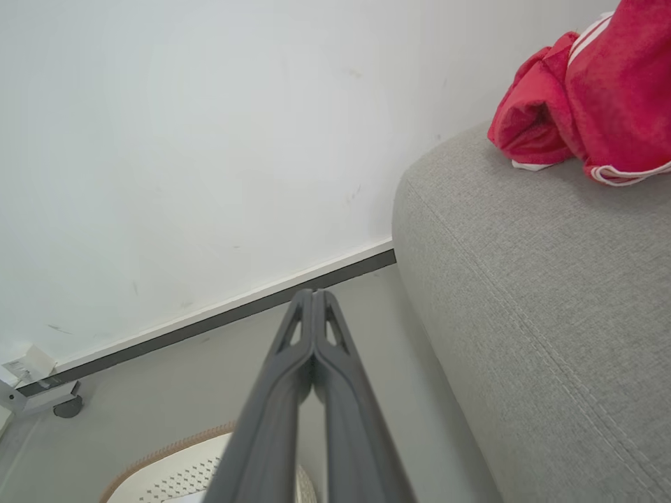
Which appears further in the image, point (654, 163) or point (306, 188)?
point (306, 188)

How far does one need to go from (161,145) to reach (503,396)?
67.6 cm

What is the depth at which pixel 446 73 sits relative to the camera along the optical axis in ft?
2.105

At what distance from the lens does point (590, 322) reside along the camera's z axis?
0.670ft

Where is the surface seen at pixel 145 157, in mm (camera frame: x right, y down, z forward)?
(-367, -181, 651)

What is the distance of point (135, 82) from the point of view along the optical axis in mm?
585

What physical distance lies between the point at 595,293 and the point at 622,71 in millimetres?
148

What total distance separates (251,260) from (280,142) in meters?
0.280

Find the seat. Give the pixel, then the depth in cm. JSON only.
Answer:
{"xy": [569, 279], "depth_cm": 22.8}

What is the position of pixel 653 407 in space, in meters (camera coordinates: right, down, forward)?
(0.156, 0.076, 0.162)

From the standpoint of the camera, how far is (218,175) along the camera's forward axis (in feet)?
2.254

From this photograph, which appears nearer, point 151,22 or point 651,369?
point 651,369

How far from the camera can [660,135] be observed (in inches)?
8.80

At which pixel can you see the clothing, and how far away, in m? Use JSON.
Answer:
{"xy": [639, 91], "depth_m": 0.230}

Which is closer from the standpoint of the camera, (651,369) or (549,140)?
(651,369)

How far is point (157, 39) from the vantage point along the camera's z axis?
559 mm

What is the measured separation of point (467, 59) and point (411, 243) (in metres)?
0.420

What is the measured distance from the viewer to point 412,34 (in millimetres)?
604

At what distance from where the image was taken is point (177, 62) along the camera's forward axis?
1.904ft
